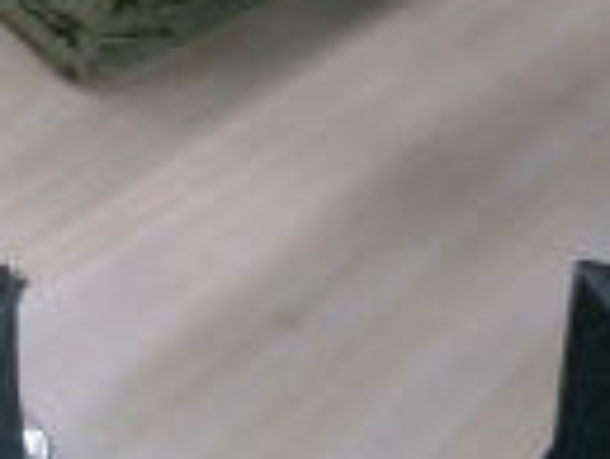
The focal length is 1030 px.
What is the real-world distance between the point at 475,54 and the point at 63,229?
0.494 ft

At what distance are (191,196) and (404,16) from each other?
110mm

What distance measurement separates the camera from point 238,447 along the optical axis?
20.4 centimetres

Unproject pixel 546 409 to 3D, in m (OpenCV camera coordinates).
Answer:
(0.054, 0.041, 0.239)

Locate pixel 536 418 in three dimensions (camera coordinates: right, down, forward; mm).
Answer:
(52, 43, 237)

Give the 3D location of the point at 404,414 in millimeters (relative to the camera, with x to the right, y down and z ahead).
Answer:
(21, 40, 224)

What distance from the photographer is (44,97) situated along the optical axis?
246mm

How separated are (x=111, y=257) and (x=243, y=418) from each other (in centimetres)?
4.6

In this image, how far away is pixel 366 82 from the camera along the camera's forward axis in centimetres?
29.2

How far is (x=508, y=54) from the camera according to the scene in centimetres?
32.4

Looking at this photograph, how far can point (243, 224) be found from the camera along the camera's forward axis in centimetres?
24.3

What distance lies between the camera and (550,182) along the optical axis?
11.49 inches

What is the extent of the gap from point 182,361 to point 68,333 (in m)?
0.02

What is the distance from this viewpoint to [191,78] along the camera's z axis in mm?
268

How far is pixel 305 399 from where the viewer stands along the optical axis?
0.22 metres

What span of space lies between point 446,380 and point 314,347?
32mm

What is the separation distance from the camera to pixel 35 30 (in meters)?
0.25
